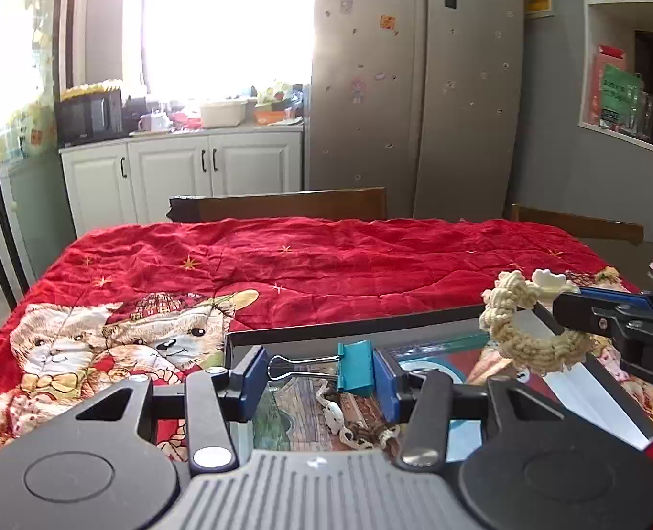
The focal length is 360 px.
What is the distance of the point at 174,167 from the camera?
1630 millimetres

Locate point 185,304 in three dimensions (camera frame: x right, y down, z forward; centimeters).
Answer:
(-15.8, 4.4, 37.6)

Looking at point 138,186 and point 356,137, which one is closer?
point 356,137

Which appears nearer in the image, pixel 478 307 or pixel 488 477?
pixel 488 477

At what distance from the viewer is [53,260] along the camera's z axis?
1.699 meters

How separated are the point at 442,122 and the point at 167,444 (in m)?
1.426

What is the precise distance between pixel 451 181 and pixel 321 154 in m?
0.561

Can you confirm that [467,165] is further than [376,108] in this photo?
Yes

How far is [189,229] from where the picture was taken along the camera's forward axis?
1.749 ft

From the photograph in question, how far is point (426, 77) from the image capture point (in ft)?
3.993

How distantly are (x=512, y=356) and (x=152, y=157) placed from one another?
5.989ft

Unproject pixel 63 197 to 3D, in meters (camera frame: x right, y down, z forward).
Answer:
(-1.595, -0.419, 1.708)

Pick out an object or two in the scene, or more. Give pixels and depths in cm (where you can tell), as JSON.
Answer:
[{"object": "teal binder clip", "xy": [356, 367], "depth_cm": 14.9}, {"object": "black tray", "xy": [356, 326], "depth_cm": 30.7}, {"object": "ring", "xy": [528, 343]}]

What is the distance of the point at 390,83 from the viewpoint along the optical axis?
122.3 cm

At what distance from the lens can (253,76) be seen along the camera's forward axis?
1.848 metres

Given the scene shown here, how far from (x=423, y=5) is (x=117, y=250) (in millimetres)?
1347

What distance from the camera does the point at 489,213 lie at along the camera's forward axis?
59.24 inches

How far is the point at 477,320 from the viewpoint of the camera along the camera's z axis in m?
0.334
